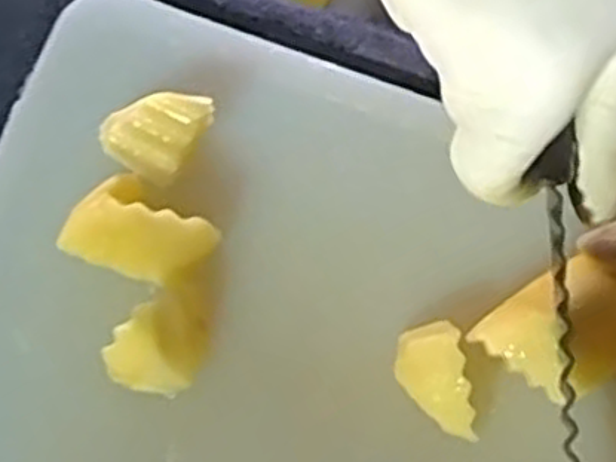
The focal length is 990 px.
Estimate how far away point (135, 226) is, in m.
0.294
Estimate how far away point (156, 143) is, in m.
0.313
